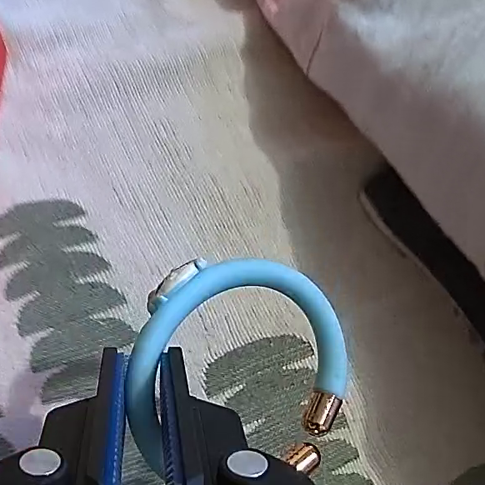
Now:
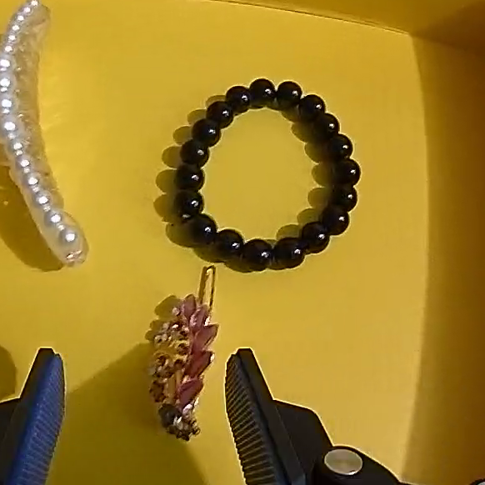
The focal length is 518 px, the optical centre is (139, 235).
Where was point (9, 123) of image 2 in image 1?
out of view
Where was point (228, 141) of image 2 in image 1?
out of view
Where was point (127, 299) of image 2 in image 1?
out of view
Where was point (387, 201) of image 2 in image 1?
out of view
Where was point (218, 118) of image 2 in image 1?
out of view
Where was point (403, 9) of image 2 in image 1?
out of view
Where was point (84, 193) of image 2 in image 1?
out of view
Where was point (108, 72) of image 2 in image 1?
out of view
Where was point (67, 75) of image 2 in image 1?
out of view
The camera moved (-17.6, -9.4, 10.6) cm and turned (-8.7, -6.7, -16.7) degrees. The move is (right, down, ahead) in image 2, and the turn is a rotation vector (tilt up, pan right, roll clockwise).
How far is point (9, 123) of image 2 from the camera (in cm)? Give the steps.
Same point in image 1: out of view, so can't triangulate
Estimated depth ≈ 15.4 cm
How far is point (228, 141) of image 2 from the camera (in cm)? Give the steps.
Same point in image 1: out of view, so can't triangulate
Estimated depth ≈ 17.6 cm
